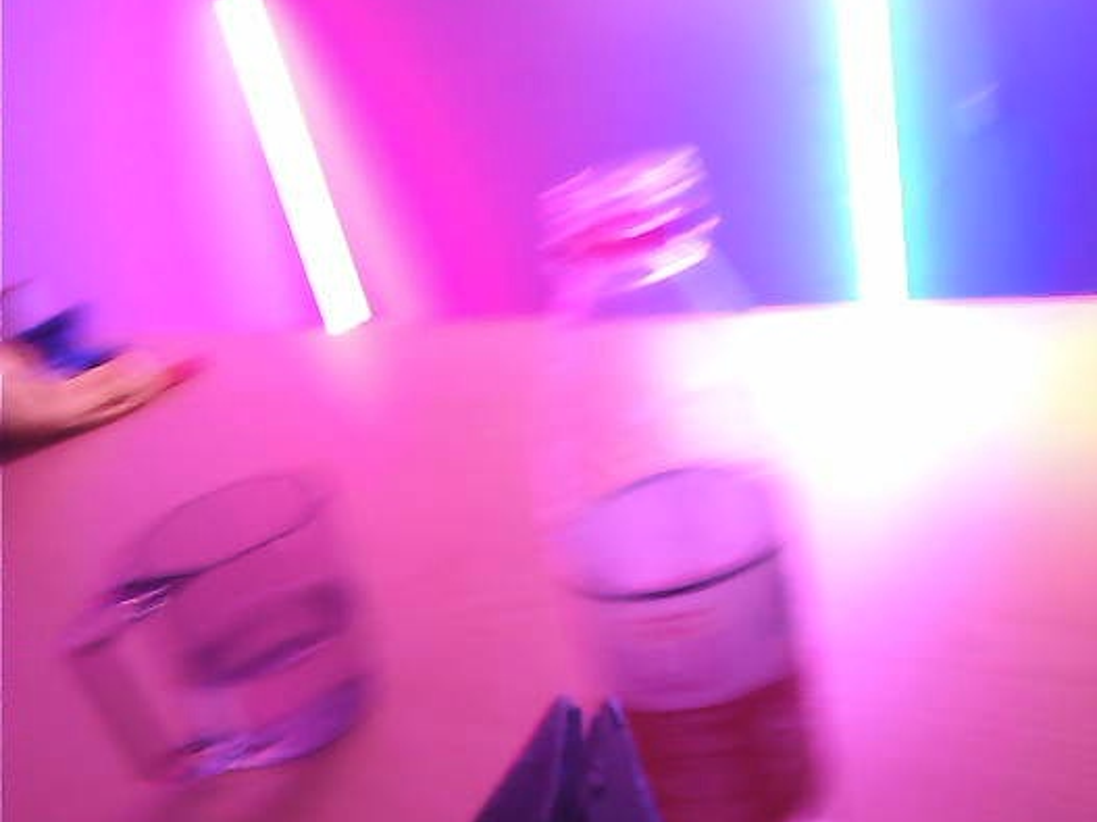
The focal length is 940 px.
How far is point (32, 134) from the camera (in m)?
1.918
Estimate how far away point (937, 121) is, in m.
1.786
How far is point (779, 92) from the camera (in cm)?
186.0
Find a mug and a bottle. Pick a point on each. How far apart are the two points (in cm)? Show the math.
Mug: pixel (223, 629), depth ≈ 36.4 cm
Bottle: pixel (667, 542), depth ≈ 23.4 cm
Difference across the image ≈ 18.0 cm
Depth difference = 36.4 - 23.4 = 13.0 cm
Distance = √(difference across the image² + depth difference²) = √(18.0² + 13.0²) = 22.2 cm
